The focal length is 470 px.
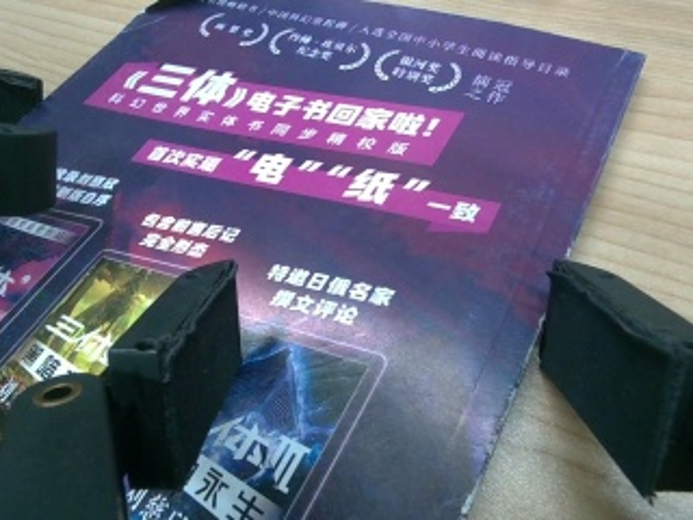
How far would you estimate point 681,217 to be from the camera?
11.6 cm

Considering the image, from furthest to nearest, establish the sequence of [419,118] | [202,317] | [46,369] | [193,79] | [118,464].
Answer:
1. [193,79]
2. [419,118]
3. [46,369]
4. [202,317]
5. [118,464]

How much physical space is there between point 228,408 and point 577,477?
0.235 feet

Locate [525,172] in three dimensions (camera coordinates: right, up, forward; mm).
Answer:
(47, 23, 123)

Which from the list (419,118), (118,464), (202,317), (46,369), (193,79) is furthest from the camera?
(193,79)

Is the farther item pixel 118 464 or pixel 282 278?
pixel 282 278

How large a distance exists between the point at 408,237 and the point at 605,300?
0.052 m

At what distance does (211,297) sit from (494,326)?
60 mm

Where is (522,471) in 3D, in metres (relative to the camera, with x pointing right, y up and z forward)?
(0.035, -0.042, 0.092)

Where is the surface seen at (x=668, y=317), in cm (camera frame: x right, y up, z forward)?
(4.7, -0.8, 6.8)

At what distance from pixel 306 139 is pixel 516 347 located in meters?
0.085

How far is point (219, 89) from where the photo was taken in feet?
0.535

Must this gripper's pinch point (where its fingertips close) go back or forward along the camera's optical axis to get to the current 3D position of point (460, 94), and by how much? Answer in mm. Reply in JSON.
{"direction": "forward", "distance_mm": 30}

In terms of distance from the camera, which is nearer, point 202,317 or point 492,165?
point 202,317

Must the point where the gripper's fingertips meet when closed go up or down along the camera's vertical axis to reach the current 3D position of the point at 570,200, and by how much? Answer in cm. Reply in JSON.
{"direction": "up", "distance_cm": 2.1}

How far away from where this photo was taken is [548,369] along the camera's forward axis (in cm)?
10.1

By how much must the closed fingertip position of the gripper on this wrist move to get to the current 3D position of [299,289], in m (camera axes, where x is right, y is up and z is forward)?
(-0.021, -0.001, 0.002)

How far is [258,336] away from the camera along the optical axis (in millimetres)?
109

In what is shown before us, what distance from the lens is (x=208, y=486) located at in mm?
94

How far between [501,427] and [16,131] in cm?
13.4

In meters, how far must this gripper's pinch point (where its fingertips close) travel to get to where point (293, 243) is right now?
0.028

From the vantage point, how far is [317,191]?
0.131 meters

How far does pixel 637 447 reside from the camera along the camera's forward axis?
0.066 meters

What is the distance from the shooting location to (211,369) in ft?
0.253

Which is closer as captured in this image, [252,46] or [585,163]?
[585,163]

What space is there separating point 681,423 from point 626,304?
1.8cm

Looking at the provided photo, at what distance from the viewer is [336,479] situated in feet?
0.296
